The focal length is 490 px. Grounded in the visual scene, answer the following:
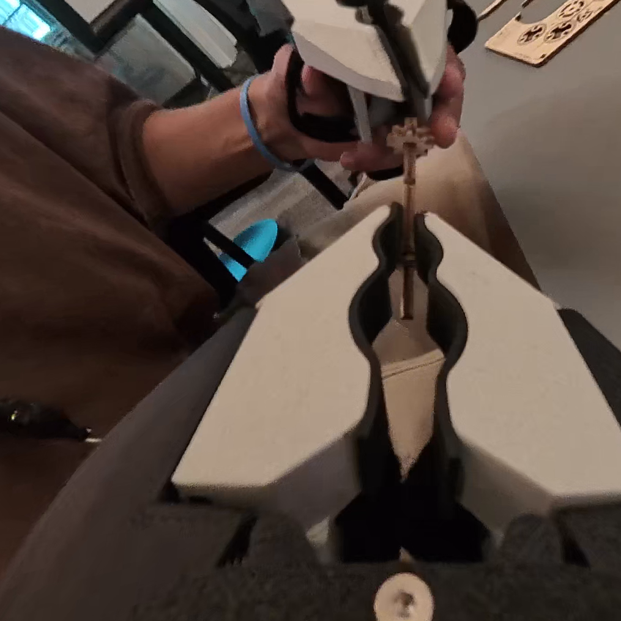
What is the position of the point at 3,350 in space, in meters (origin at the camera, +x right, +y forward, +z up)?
(-0.144, 0.283, -0.016)

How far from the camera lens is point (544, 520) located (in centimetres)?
5.8

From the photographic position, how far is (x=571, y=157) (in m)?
0.255

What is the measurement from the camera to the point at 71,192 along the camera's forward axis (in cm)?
35.6

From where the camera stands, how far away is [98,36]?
594 mm

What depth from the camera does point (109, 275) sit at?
0.331 metres

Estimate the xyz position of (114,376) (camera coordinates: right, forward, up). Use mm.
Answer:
(-104, 316, -34)

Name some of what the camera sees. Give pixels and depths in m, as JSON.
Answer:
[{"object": "thin wooden stick", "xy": [410, 194], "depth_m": 0.139}, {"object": "small wooden gear", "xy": [408, 138], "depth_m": 0.140}]

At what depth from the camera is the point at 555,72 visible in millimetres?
307

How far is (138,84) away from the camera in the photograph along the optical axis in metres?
4.276

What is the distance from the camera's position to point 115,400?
307mm
